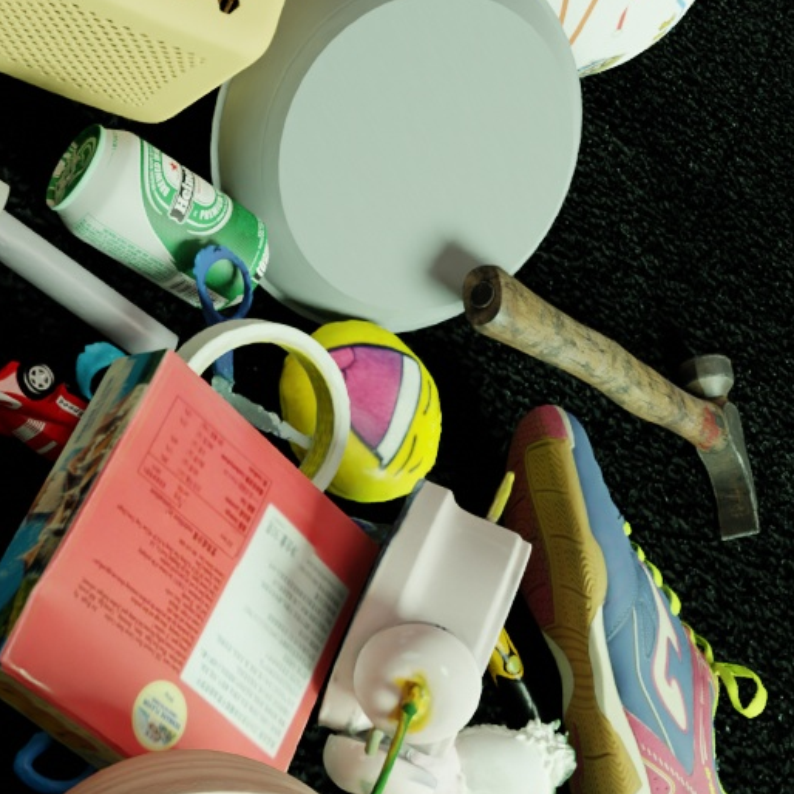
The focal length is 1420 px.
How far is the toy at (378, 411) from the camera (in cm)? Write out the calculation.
Edges: (363, 320), (363, 504)
Actual size ≈ 9.1 cm
Size in the image = 504 − 320 = 184 px
Depth = focal length × actual size ÷ size in the image = 1420 × 9.1 ÷ 184 = 70.2 cm
